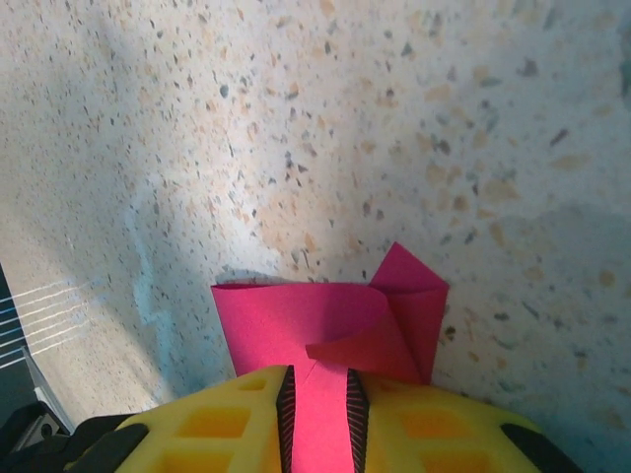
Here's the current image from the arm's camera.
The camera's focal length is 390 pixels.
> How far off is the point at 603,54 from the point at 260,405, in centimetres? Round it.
7 centimetres
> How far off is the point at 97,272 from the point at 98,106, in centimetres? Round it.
10 centimetres
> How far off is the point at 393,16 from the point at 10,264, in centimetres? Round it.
54 centimetres
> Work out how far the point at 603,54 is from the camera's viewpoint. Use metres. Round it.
0.05 metres
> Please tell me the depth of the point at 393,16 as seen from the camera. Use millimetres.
63 millimetres
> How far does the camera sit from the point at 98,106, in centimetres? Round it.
15 centimetres
